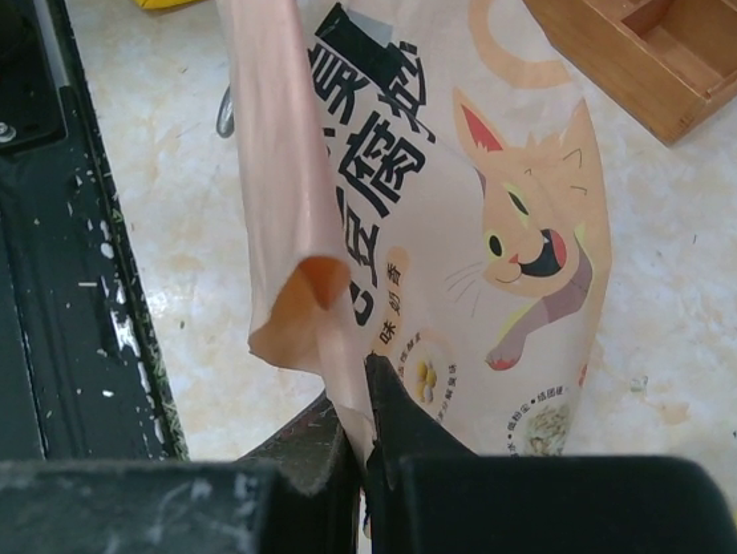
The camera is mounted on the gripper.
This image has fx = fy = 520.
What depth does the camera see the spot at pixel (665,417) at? 30.5 cm
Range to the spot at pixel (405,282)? 18.6 cm
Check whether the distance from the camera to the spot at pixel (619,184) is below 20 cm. No
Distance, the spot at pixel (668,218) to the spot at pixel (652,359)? 10.7 cm
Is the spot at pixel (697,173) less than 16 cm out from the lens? No
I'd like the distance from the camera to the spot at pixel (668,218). 36.1 cm
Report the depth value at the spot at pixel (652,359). 31.9 cm
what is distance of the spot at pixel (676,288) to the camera 33.9 cm
